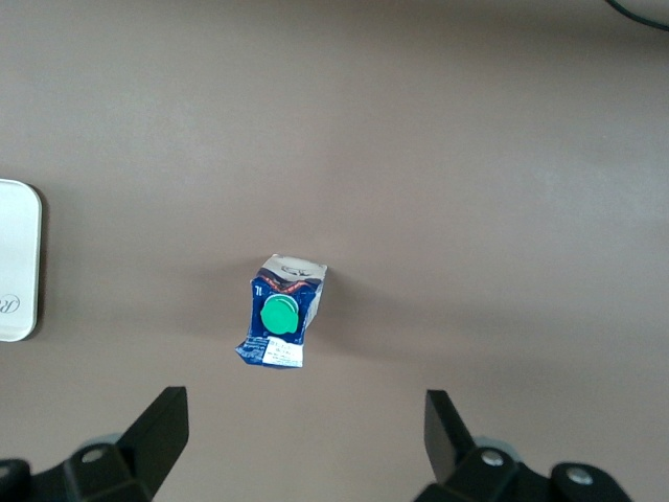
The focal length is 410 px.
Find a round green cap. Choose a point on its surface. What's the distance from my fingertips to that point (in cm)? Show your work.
Where the fingertips would meet: pixel (310, 399), depth ≈ 16.4 cm
Round green cap: pixel (279, 316), depth ≈ 34.1 cm
Forward = object depth − fingertip depth = 34.1 − 16.4 = 17.7 cm
Right of the fingertips ≈ -3.8 cm
Down from the fingertips ≈ -0.6 cm
Distance = √(forward² + right² + down²) = √(17.7² + (-3.8)² + (-0.6)²) = 18.1 cm
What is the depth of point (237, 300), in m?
0.55
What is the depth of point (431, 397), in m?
0.14
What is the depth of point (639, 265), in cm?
54.1
